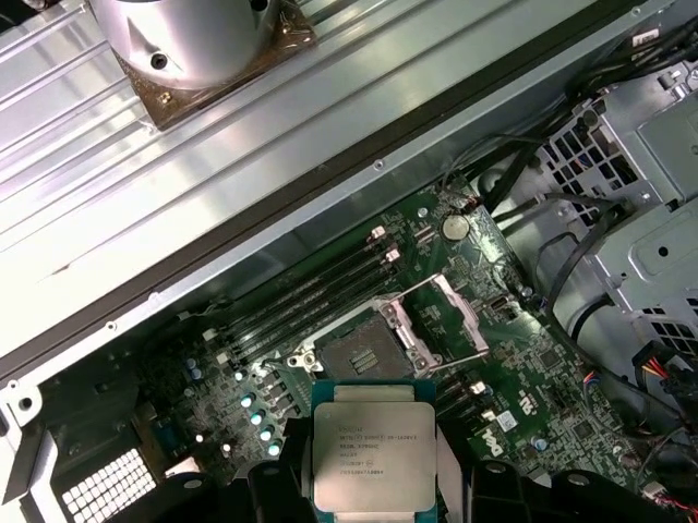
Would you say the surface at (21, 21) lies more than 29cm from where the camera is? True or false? True.
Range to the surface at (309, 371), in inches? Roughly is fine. About 13in.
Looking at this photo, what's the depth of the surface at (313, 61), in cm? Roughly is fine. About 38cm.
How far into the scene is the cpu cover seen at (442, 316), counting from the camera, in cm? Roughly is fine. About 33cm.
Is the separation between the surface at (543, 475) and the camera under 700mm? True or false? True.
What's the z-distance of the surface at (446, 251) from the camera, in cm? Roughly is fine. About 34cm.
